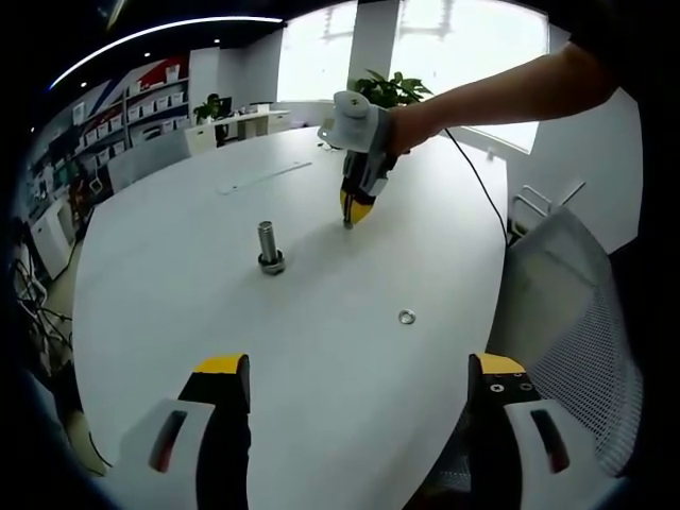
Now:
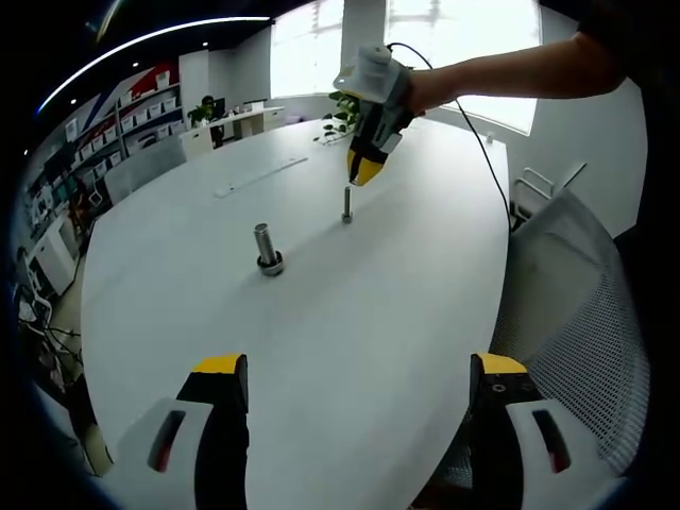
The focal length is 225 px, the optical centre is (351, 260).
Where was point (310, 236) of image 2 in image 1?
[312, 239]
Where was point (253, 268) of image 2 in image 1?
[253, 265]
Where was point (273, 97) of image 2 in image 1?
[279, 100]
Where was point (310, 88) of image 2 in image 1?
[317, 94]
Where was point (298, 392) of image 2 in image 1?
[294, 390]
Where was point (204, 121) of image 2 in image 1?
[209, 119]
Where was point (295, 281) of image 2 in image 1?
[296, 281]
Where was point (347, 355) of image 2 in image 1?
[345, 356]
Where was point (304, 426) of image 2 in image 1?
[299, 425]
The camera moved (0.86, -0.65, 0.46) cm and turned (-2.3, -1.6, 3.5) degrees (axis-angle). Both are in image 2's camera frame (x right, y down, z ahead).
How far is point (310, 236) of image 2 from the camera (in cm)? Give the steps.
Same point in image 1: (312, 239)
Lens distortion: small
Without the rotation = (312, 239) rotated by (2.3, 1.6, -3.5) degrees = (317, 232)
Parallax in x = 317 − 310 = 7 px, too small to triangulate
Depth by eye ≈ 33.7 cm
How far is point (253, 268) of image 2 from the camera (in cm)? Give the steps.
Same point in image 1: (253, 265)
Lens distortion: too large to triangulate
Depth by eye ≈ 28.5 cm
